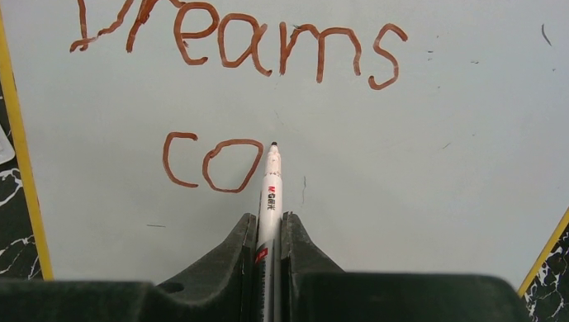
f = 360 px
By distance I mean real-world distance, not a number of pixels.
Between the point at (402, 253) and the point at (335, 63), how far is it? 0.142 metres
i need the depth for the point at (335, 63) 0.192 metres
What is the distance between the camera and the point at (291, 153)? 0.211 metres
Estimate how far from the lens the point at (175, 68) is. 0.186 metres
How far does the camera sit from the point at (542, 51)? 0.197 metres
distance camera the point at (402, 253) 0.249 metres
